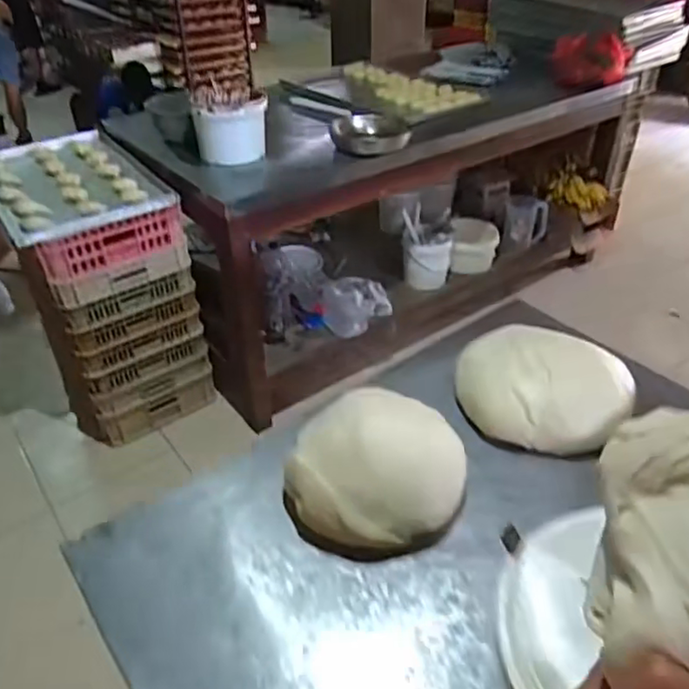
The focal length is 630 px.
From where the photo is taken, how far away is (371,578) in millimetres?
771

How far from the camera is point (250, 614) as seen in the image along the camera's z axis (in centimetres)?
72.4

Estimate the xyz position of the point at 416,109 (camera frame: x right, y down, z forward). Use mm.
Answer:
(277, -907, 2417)

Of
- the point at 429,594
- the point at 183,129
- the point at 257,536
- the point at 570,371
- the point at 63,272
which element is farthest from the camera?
the point at 183,129

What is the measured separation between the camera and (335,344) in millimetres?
2401

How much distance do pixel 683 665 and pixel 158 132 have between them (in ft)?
7.21

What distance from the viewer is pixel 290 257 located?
262.4 cm

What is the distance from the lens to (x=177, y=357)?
2244 millimetres

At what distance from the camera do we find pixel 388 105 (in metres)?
2.50

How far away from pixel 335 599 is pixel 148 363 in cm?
160.7

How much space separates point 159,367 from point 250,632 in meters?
1.63

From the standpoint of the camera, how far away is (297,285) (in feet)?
8.71

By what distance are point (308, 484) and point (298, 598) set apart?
134mm

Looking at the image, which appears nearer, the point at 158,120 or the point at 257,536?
the point at 257,536

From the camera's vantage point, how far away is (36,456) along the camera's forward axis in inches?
91.96

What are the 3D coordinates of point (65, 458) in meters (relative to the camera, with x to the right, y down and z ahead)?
(-1.014, 0.413, 2.279)

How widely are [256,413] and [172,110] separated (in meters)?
1.06

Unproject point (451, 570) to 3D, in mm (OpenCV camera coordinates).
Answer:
(131, 278, 772)

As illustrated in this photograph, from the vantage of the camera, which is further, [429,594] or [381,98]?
[381,98]

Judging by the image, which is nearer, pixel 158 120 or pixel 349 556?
pixel 349 556

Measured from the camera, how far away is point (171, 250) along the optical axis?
78.83 inches

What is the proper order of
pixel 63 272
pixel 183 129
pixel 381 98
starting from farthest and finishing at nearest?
pixel 381 98
pixel 183 129
pixel 63 272

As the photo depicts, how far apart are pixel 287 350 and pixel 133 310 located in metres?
0.58
